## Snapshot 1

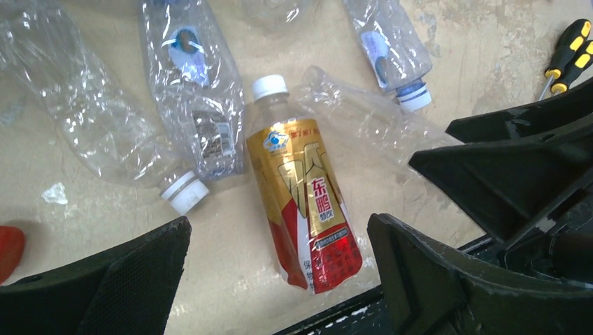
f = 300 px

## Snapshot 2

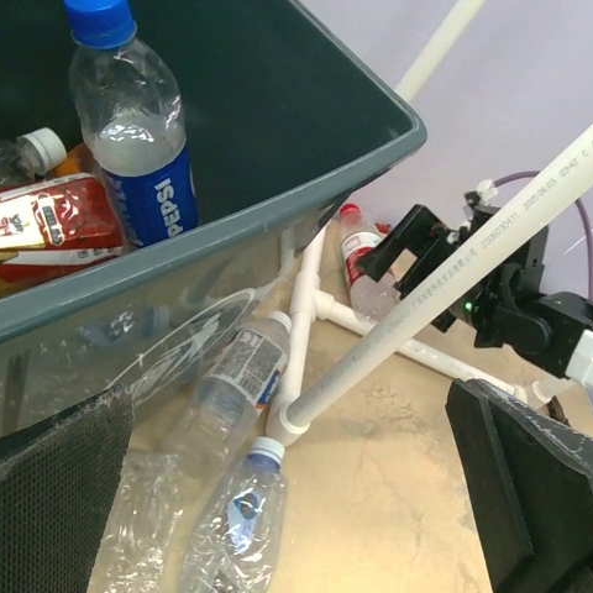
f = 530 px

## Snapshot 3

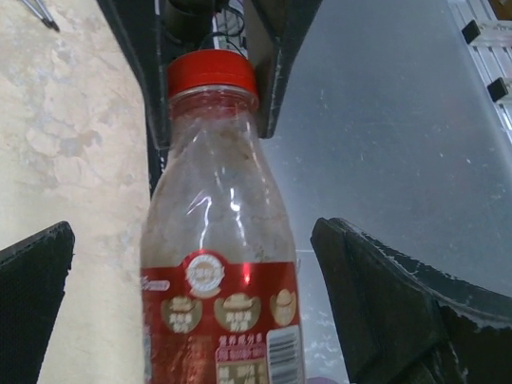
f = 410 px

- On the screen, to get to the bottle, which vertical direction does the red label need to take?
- up
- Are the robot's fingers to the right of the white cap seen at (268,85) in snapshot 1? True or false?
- true
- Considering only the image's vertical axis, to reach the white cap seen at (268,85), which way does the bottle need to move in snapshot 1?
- up
